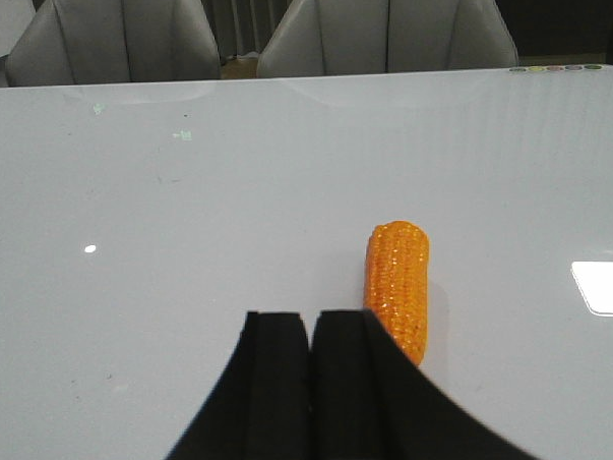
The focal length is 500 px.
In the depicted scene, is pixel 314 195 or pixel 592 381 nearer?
pixel 592 381

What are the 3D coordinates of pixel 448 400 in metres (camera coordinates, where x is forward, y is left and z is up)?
(0.082, -0.023, -0.027)

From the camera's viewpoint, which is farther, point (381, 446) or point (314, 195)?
point (314, 195)

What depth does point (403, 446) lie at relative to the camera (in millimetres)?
71

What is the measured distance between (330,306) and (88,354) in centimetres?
16.9

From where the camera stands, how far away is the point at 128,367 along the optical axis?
0.331 meters

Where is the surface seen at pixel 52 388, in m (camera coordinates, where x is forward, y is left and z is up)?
(0.321, 0.160, -0.100)

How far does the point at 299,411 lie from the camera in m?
0.082

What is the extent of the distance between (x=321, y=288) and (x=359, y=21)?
0.746 m

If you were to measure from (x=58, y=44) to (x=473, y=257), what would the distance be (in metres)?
1.099

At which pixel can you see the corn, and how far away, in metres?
(397, 287), 0.321 metres

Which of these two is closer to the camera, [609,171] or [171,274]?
[171,274]

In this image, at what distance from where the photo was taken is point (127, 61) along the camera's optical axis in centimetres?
118.0

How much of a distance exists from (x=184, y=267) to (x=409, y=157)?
0.953 ft

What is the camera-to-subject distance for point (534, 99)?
701mm

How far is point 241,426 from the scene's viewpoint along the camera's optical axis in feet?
0.256

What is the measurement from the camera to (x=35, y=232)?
0.485 metres

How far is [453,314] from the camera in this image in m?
0.352
